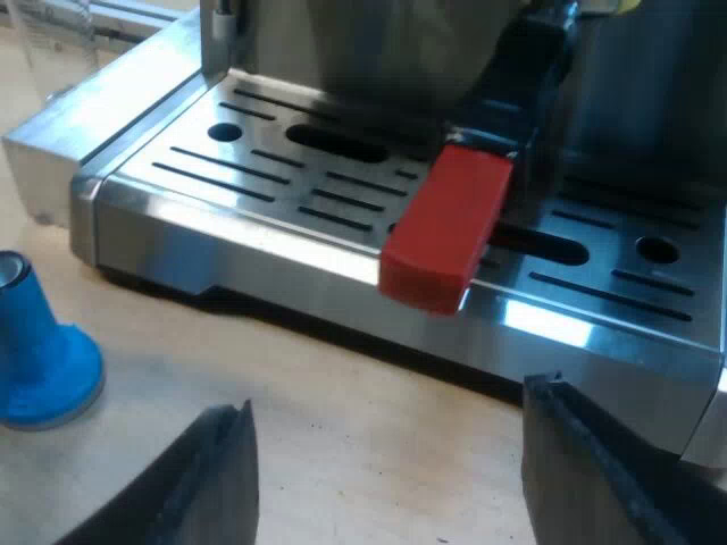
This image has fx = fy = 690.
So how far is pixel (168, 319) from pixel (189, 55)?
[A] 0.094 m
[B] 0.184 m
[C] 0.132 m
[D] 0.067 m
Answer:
B
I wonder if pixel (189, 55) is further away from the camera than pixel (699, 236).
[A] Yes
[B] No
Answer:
A
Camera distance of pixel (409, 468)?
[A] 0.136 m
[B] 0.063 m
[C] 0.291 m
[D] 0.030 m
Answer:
C
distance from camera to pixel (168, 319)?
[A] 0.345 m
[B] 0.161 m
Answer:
A
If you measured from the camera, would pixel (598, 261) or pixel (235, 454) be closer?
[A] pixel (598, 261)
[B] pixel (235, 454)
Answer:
B
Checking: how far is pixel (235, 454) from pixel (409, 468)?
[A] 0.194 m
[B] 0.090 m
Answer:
A
